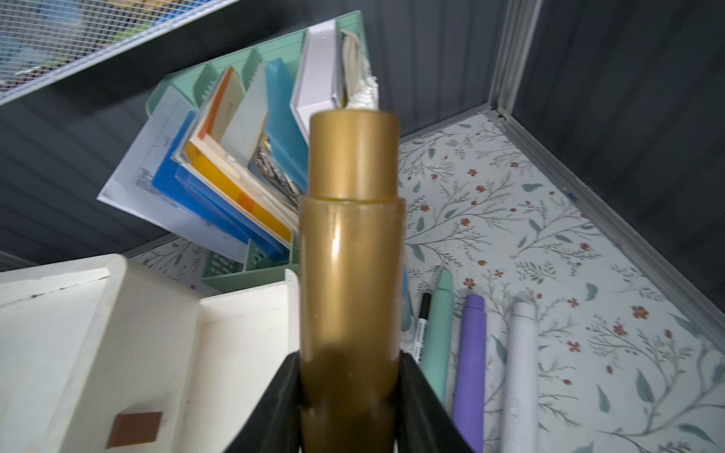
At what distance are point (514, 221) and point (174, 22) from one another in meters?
0.532

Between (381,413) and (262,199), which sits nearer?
(381,413)

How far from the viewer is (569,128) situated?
1.539 ft

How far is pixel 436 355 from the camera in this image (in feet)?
1.093

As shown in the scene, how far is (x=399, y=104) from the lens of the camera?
56.3cm

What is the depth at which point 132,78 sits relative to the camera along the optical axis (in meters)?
0.413

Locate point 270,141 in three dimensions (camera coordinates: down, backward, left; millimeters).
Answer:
(-89, -300, 95)

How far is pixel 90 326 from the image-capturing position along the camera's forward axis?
0.703ft

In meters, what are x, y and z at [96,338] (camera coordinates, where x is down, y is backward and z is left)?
(0.090, -0.208, 0.210)

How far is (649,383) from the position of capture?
0.955 ft

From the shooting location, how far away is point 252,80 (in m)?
0.358

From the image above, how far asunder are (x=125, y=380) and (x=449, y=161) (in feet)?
1.860

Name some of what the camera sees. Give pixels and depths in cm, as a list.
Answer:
- gold microphone (350, 255): 6.4 cm

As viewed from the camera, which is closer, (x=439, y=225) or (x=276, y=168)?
(x=276, y=168)

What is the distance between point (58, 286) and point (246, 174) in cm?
21.8

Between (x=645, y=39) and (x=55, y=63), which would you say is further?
(x=645, y=39)

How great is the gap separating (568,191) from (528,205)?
8.3cm

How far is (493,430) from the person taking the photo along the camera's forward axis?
30.6 cm
